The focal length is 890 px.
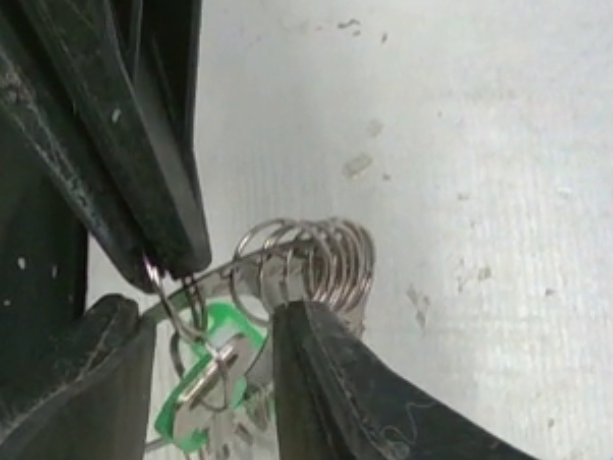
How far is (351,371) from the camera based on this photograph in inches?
4.26

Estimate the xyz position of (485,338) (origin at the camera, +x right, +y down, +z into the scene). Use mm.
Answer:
(63, 38, 321)

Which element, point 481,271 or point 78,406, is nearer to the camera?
point 78,406

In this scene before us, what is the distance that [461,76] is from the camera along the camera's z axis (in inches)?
13.90

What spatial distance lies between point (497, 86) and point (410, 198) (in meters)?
0.057

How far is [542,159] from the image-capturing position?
339 mm

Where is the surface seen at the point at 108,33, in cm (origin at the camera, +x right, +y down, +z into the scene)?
(-3.3, -3.2, 14.2)

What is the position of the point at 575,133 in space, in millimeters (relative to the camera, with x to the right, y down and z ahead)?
(100, -36, 340)

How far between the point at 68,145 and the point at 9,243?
8.66 inches

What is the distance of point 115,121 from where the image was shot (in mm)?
146

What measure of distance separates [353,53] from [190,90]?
197 mm

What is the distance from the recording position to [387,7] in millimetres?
366

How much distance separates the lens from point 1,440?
8.4 cm

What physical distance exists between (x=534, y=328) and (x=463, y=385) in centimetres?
3.2

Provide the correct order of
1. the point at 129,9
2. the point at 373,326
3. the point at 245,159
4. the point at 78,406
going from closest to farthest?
the point at 78,406 < the point at 129,9 < the point at 373,326 < the point at 245,159

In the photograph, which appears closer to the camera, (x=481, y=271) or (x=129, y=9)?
(x=129, y=9)

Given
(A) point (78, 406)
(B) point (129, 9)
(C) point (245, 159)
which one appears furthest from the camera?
(C) point (245, 159)

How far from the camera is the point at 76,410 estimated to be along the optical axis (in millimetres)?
93

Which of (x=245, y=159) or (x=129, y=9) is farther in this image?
(x=245, y=159)

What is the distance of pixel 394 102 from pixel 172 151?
0.668 ft

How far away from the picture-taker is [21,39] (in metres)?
0.144

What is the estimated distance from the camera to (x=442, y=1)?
1.193 feet

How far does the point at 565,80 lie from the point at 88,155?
0.796ft
